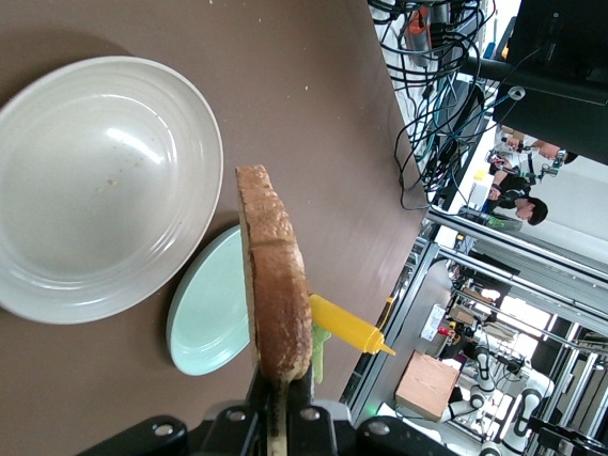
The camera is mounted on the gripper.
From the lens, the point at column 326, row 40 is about 490 millimetres away.
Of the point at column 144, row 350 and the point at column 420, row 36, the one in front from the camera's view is the point at column 144, row 350.
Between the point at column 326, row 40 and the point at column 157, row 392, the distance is 461 millimetres.
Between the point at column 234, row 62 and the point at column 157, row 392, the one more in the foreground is the point at column 234, row 62.
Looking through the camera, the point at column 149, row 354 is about 443 millimetres away.
